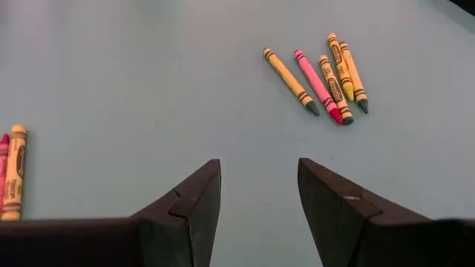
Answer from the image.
Would a gripper entering from the right border of the photo reach the yellow-orange crayon at (335, 90) sooner than one entering from the left border?
Answer: Yes
Would nudging the yellow-orange crayon at (335, 90) a little to the left in the camera's view make the gap between the yellow-orange crayon at (335, 90) and the gripper smaller or larger?
Answer: Smaller
